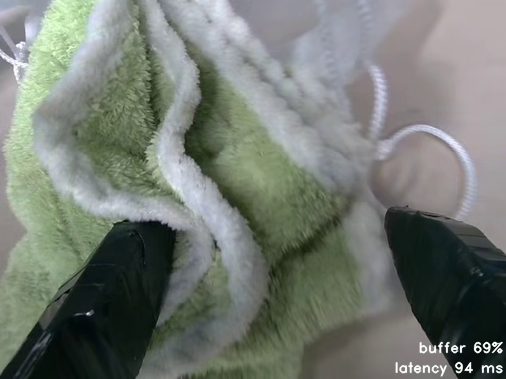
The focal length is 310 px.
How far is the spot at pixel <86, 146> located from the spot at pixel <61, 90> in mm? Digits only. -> 16
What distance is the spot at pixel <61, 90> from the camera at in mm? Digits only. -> 80
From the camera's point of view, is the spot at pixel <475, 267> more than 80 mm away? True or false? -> False.
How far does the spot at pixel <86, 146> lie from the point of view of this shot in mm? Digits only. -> 81
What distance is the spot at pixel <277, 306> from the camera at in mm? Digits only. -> 79
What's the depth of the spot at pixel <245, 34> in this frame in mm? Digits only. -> 95
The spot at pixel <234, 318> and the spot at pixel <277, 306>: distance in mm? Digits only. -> 11
